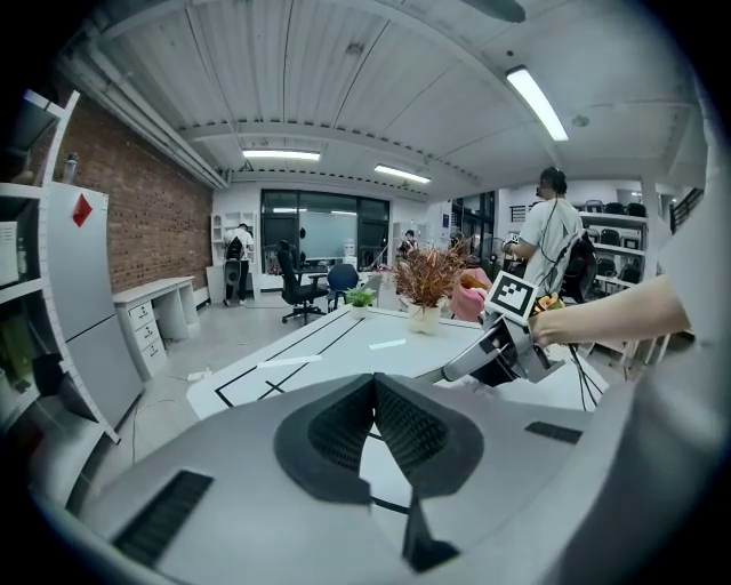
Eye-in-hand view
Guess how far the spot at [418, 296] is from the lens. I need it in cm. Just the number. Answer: 43.1
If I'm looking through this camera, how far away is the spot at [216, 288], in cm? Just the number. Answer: 284.3
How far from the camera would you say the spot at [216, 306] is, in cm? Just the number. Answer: 266.3
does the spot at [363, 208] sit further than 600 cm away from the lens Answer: No.
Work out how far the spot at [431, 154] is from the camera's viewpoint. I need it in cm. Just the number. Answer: 260.6
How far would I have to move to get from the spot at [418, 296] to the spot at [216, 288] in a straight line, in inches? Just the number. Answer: 160.7
